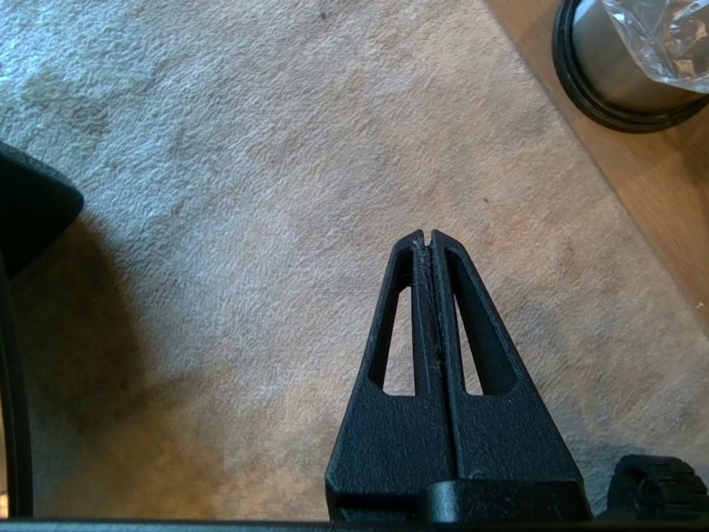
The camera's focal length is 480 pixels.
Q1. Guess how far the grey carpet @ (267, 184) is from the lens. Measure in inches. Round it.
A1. about 25 in

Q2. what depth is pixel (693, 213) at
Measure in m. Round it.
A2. about 0.61 m

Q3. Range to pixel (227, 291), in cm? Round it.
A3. about 64 cm

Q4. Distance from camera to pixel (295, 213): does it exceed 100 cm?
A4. nope

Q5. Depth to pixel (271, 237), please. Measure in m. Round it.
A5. about 0.64 m

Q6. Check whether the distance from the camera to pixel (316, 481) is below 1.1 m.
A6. yep

